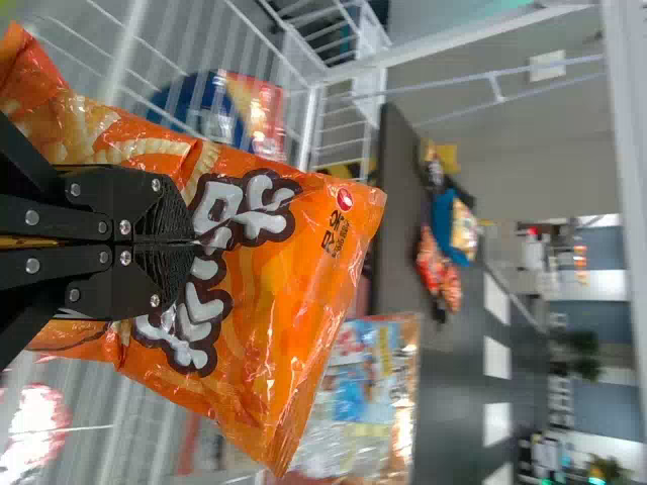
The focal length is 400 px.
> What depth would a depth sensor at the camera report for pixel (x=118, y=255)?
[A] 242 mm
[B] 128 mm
B
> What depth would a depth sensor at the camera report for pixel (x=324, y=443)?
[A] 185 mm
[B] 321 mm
B
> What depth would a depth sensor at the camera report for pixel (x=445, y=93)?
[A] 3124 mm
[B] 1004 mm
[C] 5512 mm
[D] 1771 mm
D
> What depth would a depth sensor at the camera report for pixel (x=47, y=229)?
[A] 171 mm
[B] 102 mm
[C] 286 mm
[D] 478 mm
B
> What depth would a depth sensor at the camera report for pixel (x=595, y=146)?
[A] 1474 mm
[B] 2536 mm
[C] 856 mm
A
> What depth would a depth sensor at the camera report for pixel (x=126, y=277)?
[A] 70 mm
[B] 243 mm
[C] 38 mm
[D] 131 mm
D
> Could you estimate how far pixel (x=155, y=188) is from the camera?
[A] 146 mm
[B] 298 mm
A
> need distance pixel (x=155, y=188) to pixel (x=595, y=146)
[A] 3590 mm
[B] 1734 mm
B
